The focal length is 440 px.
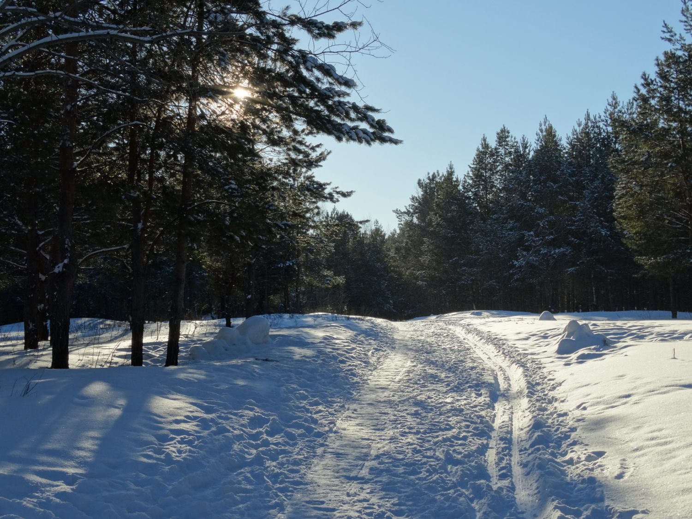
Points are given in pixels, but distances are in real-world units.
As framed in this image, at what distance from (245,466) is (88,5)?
6837 millimetres

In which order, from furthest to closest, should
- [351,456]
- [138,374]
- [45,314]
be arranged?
1. [45,314]
2. [138,374]
3. [351,456]

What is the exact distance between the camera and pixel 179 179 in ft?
36.4

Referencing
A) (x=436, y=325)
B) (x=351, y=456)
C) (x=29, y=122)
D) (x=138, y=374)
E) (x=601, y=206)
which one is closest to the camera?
(x=351, y=456)

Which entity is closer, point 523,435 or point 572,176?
point 523,435

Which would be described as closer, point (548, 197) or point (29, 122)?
point (29, 122)

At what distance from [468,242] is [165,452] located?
4625 centimetres

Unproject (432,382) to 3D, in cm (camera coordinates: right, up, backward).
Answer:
(165, -234, -839)

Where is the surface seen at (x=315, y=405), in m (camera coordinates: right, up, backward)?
(-0.48, -2.32, -6.99)

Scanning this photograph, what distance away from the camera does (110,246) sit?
41.3 ft

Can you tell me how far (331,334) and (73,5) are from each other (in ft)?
34.3

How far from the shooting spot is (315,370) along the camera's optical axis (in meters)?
9.12

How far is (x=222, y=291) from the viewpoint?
23172 mm

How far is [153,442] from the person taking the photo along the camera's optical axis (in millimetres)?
4711

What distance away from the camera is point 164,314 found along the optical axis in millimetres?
39125

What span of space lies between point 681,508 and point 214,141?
851 centimetres

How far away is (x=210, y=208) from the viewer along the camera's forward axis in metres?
9.96

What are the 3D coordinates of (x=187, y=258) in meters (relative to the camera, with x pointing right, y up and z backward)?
(-4.65, 0.04, -12.95)

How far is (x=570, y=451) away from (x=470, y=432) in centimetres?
116

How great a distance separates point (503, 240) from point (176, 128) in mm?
36716

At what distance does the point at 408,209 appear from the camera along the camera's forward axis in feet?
202

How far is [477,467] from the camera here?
4.66 m

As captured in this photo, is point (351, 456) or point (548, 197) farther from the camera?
point (548, 197)
